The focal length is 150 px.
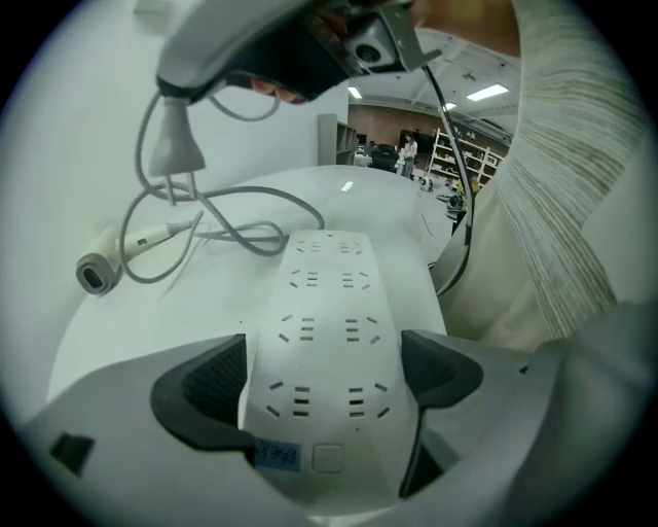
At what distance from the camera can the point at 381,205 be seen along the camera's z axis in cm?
31.6

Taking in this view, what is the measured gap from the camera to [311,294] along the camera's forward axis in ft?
0.38

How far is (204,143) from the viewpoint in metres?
0.29

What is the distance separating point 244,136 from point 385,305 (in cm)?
62.2

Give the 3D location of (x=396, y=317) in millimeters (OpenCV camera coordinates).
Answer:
(61, 50, 129)

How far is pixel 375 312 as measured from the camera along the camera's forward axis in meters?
0.11

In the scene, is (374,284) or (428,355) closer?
(428,355)

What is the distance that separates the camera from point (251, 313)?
5.16 inches

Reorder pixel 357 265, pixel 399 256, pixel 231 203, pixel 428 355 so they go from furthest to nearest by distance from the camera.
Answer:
pixel 231 203 → pixel 399 256 → pixel 357 265 → pixel 428 355

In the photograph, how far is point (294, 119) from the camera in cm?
56.9

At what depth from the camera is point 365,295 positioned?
0.12 metres

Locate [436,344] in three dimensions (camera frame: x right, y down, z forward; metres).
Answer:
(0.050, 0.038, 0.059)

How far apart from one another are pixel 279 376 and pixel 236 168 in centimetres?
57.8

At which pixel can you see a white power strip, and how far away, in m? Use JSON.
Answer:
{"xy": [324, 319], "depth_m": 0.102}

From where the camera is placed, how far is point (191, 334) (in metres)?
0.11

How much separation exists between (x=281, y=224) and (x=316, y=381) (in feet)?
0.73

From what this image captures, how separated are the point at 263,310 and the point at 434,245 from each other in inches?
89.44

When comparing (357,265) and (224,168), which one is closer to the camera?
(357,265)
